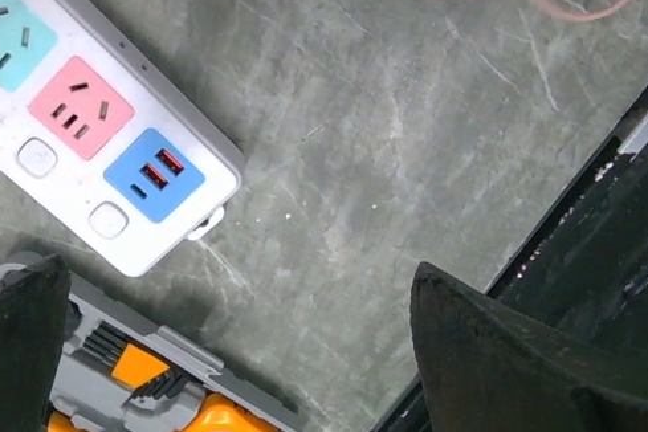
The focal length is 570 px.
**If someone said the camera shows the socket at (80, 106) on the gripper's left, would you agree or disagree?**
Agree

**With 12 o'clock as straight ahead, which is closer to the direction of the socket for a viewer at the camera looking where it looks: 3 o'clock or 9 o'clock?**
9 o'clock

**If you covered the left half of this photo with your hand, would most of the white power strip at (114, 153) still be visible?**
No

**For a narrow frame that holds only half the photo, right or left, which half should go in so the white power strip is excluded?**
Right

